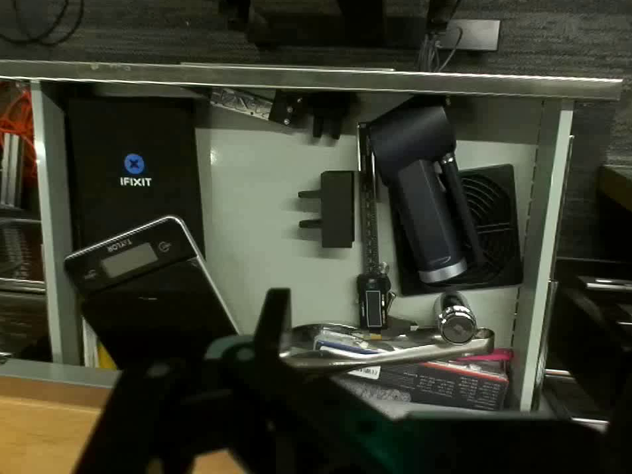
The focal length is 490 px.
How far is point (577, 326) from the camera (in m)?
0.145
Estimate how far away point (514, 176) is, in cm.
49.3
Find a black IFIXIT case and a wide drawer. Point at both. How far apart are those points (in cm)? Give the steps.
Black IFIXIT case: at (134, 128), depth ≈ 50.0 cm
Wide drawer: at (302, 77), depth ≈ 43.4 cm
Gap in the image plane ≈ 17.9 cm
Depth gap = 50.0 − 43.4 = 6.6 cm
Distance = √(gap in the image plane² + depth gap²) = √(17.9² + 6.6²) = 19.1 cm
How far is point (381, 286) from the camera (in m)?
0.519
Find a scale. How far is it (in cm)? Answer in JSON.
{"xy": [130, 259], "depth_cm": 52.2}
